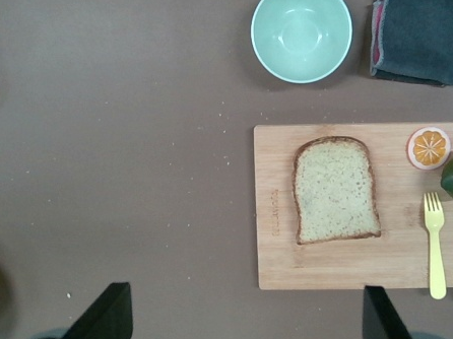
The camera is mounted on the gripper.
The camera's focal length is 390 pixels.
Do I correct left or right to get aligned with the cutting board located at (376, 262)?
Right, no doubt.

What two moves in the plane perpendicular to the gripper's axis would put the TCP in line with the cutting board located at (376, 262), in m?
It's 0.156 meters to the right and 0.142 meters down.

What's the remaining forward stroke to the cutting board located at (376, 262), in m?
Looks like 0.377 meters.

